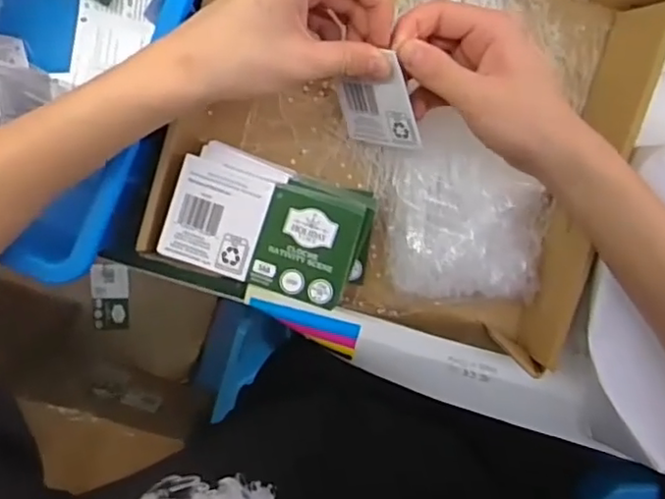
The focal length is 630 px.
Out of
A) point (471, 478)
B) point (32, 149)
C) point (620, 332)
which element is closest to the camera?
point (32, 149)

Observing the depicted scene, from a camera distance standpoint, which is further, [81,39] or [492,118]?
[81,39]

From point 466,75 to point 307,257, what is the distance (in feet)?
0.508

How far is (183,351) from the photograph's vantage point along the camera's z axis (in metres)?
1.240

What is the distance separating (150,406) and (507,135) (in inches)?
34.42

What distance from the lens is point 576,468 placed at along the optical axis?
739 mm

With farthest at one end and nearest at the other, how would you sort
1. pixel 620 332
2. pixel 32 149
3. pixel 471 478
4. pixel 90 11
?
pixel 471 478 → pixel 90 11 → pixel 620 332 → pixel 32 149

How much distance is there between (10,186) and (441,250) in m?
0.277

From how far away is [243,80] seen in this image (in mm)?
361

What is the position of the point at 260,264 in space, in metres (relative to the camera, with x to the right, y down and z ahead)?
(-0.049, 0.010, 0.432)

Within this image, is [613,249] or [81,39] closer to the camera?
[613,249]

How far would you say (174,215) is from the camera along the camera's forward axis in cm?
43.5

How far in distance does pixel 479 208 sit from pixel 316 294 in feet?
0.438

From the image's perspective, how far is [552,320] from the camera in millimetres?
456

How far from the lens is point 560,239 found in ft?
1.451

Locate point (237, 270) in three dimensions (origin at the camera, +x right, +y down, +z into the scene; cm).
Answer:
(-6.5, 1.4, 43.3)

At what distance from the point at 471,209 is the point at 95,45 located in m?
0.306

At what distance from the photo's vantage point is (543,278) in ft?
1.502

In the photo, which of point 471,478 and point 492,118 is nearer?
point 492,118

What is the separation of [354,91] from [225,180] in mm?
104

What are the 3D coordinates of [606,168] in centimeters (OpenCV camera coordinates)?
(15.7, -4.6, 36.0)

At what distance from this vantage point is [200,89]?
0.357 metres

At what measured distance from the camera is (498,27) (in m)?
0.368
